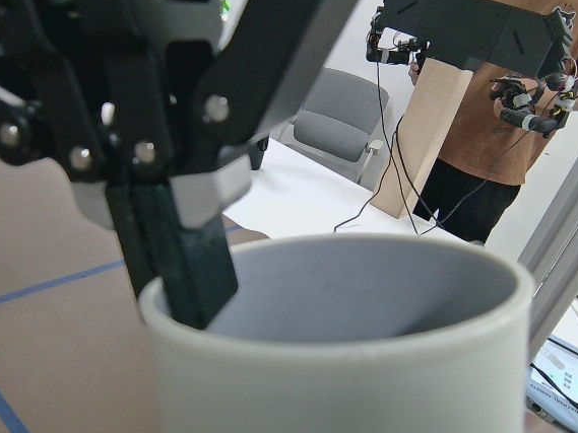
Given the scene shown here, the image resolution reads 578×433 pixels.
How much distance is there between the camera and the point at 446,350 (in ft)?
0.31

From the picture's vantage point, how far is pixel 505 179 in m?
1.44

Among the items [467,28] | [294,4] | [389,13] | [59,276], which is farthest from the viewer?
[389,13]

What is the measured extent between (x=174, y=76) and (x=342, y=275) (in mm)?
95

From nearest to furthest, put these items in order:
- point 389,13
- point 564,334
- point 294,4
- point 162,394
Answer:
1. point 294,4
2. point 162,394
3. point 564,334
4. point 389,13

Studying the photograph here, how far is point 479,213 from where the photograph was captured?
1488 mm

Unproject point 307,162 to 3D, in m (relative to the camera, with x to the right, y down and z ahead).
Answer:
(0.056, -0.163, 1.424)

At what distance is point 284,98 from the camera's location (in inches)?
4.11

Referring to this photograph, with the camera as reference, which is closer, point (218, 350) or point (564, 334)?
point (218, 350)

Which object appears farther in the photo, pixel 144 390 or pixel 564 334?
pixel 564 334

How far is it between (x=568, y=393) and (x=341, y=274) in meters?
0.72

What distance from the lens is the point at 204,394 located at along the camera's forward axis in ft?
0.33

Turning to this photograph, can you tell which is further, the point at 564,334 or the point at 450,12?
the point at 450,12

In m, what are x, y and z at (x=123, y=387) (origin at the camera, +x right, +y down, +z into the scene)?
(-0.145, 0.151, 0.415)

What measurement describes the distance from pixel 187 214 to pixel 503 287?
9.7cm

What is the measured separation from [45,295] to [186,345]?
453 millimetres

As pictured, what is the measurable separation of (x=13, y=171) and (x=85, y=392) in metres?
0.43

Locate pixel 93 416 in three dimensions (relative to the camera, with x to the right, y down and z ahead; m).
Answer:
(-0.158, 0.162, 0.383)

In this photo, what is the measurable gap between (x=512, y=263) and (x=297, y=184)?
1.11 m

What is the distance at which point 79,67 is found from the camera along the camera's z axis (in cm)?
11.5

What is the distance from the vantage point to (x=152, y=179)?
116mm

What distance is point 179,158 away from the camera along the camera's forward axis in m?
0.11

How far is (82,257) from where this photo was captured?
56.2 cm
